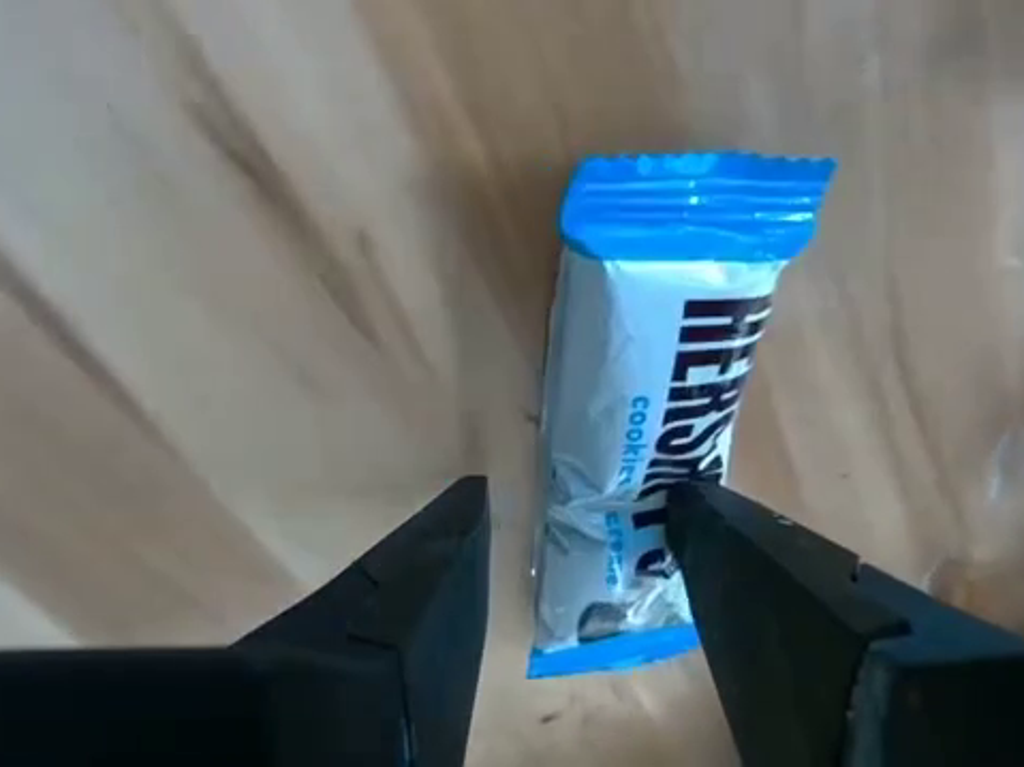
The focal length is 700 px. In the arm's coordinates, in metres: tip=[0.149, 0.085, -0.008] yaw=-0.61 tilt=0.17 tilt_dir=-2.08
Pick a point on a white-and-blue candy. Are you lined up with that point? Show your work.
White-and-blue candy: pixel (593, 599)
Where the gripper would land: (598, 502)
Gap right in the image ≈ -0.001 m
Gap up in the image ≈ -0.014 m
Image right, in the arm's axes = (cos(yaw), sin(yaw)) = (cos(-0.61), sin(-0.61)) = (0.820, -0.573)
Image up, in the arm's axes = (-sin(yaw), cos(yaw)) = (0.573, 0.820)
Move = gap right × image right + gap up × image up = -0.001 × (0.820, -0.573) + (-0.014) × (0.573, 0.820) = (-0.009, -0.011) m
New position = tip + move = (0.149, 0.085) + (-0.009, -0.011) = (0.140, 0.074) m
Distance to move = √((-0.009)² + (-0.011)²) = 0.014 m
Lined up (within 0.02 m)? 0.014 < 0.02, so yes
